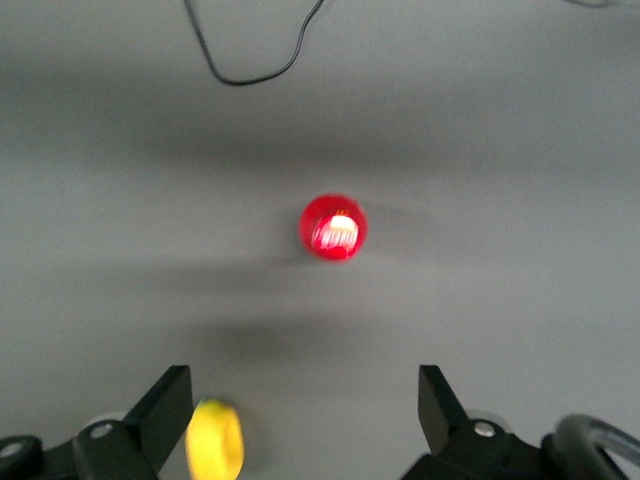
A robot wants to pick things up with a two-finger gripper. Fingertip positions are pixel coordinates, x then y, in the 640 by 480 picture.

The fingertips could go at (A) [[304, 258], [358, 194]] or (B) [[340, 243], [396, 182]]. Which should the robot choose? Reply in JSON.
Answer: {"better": "A", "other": "finger_hits_object"}

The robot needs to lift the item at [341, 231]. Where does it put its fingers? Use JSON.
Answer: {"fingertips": [[304, 261], [360, 192]]}

